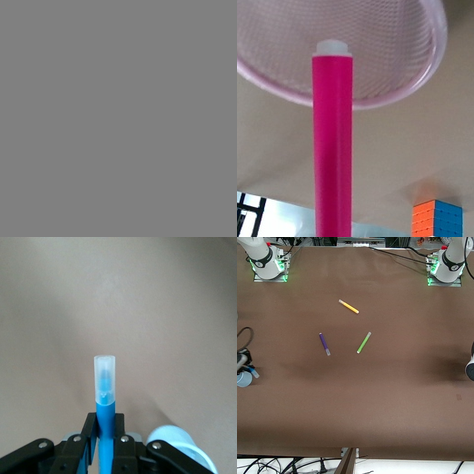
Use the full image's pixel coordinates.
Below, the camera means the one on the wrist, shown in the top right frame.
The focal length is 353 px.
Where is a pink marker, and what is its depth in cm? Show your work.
Position in the image: (332, 196)
Edge pixels: (315, 200), (350, 200)
Apparent size = 350 - 315 = 35 px
True size ≈ 1.4 cm
Depth = focal length · true size / apparent size = 353 · 1.4 / 35 = 14.1 cm
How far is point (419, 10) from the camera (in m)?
0.148
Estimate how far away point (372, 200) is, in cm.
60.1
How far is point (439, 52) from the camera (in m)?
0.132
